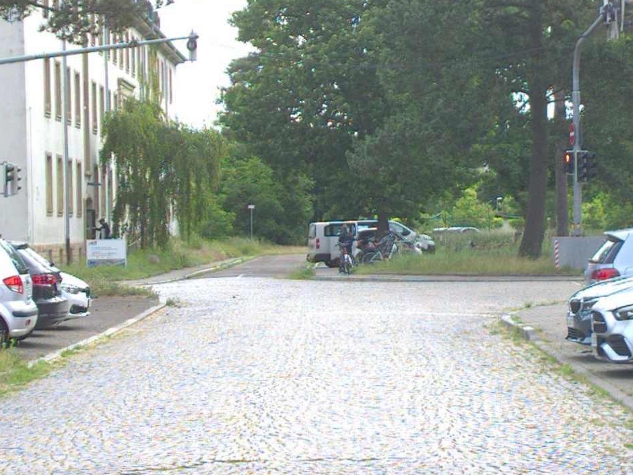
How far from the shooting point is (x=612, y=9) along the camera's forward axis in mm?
65263

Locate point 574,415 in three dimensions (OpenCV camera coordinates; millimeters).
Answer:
(2074, 1418, 18491)

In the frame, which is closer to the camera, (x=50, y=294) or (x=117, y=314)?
(x=50, y=294)

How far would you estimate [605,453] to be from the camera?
15660mm

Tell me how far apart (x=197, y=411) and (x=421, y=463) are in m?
4.34

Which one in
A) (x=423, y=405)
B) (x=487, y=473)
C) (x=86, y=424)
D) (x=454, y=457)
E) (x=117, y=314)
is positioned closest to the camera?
(x=487, y=473)

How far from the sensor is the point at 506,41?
239 ft

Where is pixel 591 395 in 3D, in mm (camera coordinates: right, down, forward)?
(2523, 1443, 21147)

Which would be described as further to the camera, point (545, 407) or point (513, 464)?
point (545, 407)

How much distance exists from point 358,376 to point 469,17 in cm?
4699

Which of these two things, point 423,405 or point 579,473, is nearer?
point 579,473

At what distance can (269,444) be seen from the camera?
15.9 m

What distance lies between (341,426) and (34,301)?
1103 centimetres

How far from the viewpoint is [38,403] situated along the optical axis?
20375mm

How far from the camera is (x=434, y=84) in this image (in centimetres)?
7312

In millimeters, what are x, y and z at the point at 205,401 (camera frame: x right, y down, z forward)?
(-947, 1381, 19554)

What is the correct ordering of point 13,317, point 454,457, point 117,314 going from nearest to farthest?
point 454,457
point 13,317
point 117,314

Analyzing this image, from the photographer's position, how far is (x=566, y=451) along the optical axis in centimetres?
1576

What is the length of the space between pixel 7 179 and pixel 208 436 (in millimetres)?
61117

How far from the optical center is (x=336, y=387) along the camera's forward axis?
21.1 metres

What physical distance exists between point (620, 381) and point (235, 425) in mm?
6232

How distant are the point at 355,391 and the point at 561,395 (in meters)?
1.86

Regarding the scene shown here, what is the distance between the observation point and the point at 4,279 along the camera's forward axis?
27.6m
